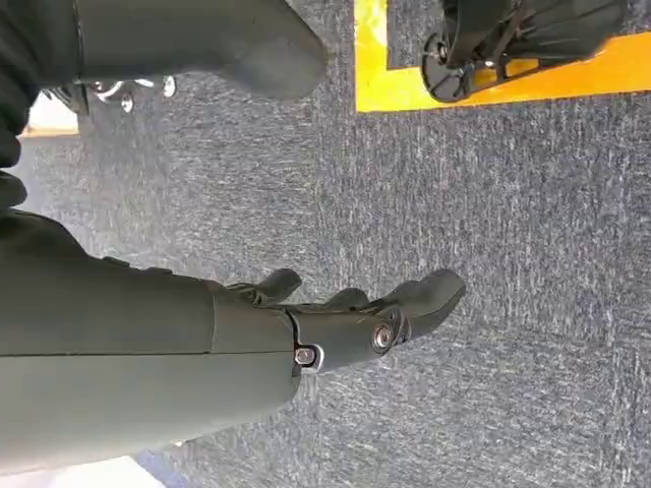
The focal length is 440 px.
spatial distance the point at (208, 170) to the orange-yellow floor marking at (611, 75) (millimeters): 817
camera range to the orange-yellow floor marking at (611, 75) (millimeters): 495
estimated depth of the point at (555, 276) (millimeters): 574
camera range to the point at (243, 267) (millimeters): 1017
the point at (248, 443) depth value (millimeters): 1141
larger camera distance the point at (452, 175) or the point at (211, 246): point at (211, 246)
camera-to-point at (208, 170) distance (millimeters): 1042
